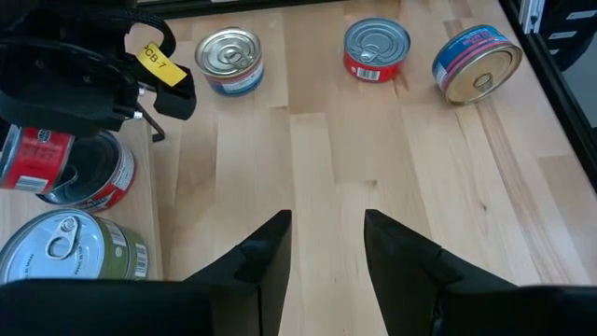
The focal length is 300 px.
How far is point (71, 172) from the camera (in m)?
0.275
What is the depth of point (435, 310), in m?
0.060
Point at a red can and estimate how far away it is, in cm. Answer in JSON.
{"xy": [35, 148], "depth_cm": 20.9}
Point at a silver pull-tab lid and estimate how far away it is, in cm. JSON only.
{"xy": [65, 232], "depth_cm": 23.1}
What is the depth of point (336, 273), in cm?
30.9
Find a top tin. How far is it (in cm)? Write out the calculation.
Location: (376, 37)
Endpoints: (344, 42), (409, 42)
Span in pixels = 409 − 344 = 65 px
Real span ≈ 8.3 cm
Depth = focal length × real span / span in pixels = 300 × 8.3 / 65 = 38.3 cm
